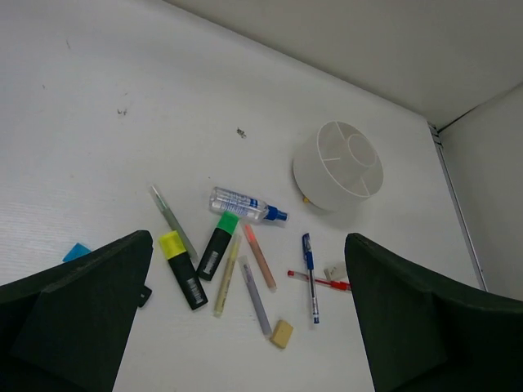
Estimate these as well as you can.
<question>Find the left/right offset of the beige eraser at (282, 332) relative to the tips of the gripper.</question>
<answer>right by 3.9 cm</answer>
<question>left or right for the red pen at (341, 286)</question>
<answer>right</answer>
<question>Teleop check — nudging the hand 8.7 cm forward, would it still be short of the red pen at (341, 286)? (yes/no)</question>
<answer>yes</answer>
<question>Sideways move to line up with the blue pen at (306, 240), please.</question>
<answer>right by 8.5 cm</answer>
